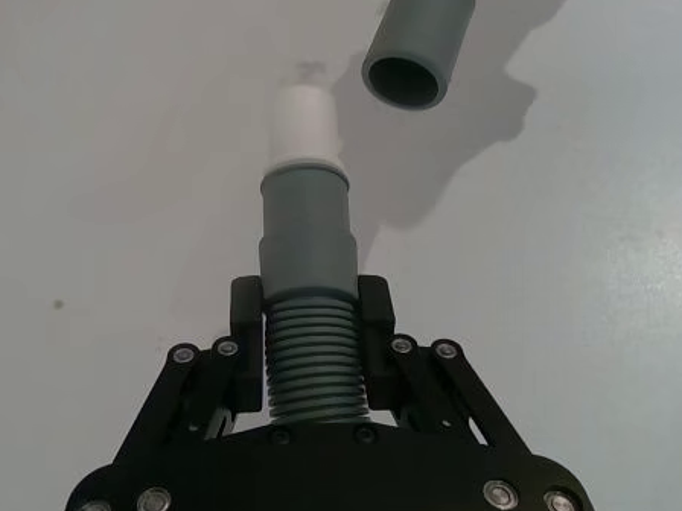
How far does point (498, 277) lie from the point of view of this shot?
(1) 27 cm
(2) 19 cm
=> 1
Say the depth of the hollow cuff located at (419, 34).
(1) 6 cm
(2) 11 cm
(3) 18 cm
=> 3
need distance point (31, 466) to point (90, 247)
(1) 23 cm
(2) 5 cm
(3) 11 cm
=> 3
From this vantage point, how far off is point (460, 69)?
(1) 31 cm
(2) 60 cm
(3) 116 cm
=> 1
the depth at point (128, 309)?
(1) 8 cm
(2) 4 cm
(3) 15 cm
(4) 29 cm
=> 4
